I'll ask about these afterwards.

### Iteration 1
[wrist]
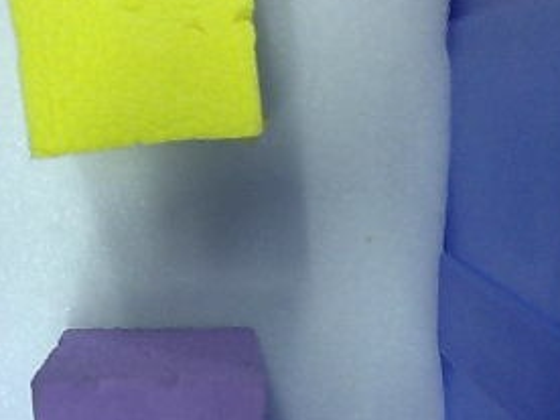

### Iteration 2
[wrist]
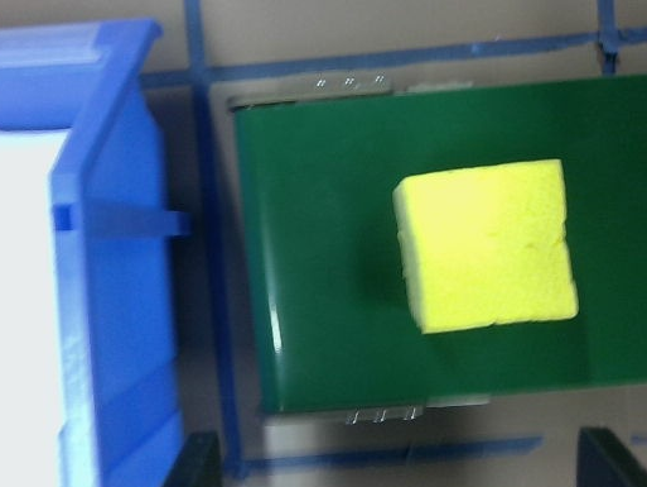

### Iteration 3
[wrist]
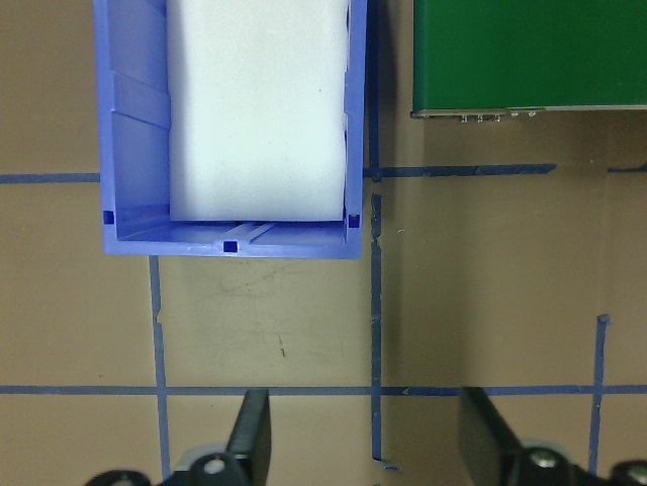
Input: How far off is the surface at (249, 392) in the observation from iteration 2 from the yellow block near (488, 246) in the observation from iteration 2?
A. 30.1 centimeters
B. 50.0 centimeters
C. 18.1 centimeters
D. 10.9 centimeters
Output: C
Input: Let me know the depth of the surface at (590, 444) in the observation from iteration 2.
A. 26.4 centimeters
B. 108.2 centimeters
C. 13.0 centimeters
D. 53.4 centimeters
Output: C
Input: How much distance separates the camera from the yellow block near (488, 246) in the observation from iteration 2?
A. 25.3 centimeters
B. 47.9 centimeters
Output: A
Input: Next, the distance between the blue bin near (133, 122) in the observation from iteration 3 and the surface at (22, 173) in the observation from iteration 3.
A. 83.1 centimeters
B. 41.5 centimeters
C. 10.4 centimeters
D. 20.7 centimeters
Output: D
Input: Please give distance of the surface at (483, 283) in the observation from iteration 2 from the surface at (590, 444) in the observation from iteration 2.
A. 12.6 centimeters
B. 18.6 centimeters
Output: A
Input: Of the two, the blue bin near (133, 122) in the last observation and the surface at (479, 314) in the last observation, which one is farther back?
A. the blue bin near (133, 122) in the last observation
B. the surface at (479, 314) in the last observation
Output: B
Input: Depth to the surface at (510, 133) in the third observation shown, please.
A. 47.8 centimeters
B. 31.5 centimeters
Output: A
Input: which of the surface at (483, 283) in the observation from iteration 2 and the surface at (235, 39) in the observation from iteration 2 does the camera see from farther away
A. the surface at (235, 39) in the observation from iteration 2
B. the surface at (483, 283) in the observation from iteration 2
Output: A
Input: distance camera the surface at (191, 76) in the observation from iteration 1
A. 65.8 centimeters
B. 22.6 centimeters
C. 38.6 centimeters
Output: B
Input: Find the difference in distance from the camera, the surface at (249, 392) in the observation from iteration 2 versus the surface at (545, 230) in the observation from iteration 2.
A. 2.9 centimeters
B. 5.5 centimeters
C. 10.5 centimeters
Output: C
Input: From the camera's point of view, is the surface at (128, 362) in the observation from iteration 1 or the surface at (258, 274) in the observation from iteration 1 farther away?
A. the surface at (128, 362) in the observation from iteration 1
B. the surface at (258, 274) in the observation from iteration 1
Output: B
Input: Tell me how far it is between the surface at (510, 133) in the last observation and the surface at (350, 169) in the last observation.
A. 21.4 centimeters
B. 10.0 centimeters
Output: A
